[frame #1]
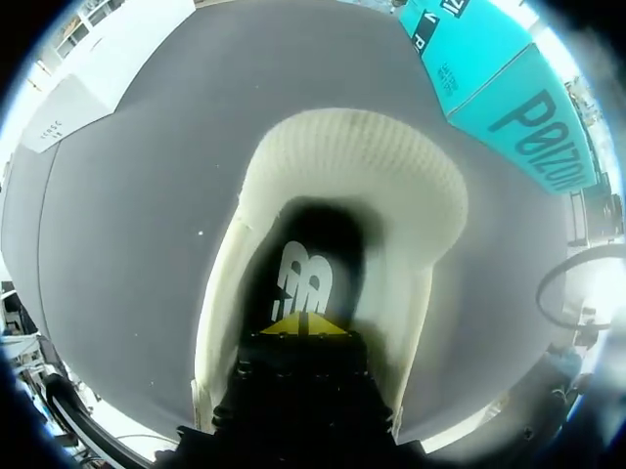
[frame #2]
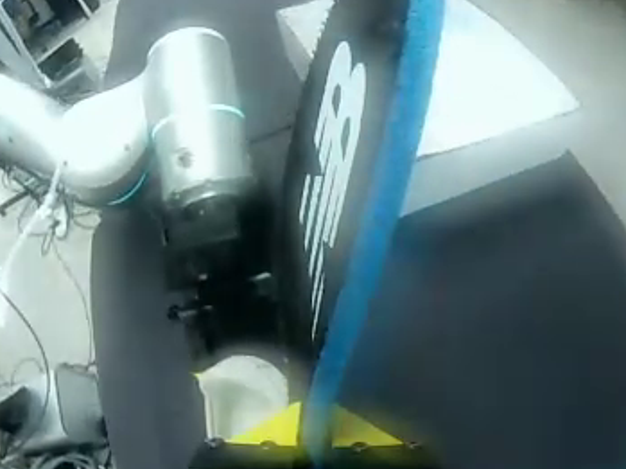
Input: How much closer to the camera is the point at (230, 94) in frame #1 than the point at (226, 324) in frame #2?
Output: 218 millimetres.
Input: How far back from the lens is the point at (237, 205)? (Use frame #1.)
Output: 138 millimetres.
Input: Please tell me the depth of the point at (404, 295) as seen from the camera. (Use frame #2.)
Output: 387 millimetres.
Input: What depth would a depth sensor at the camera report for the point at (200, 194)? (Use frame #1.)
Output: 137 millimetres.
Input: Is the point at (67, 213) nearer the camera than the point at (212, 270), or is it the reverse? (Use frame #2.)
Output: The point at (212, 270).
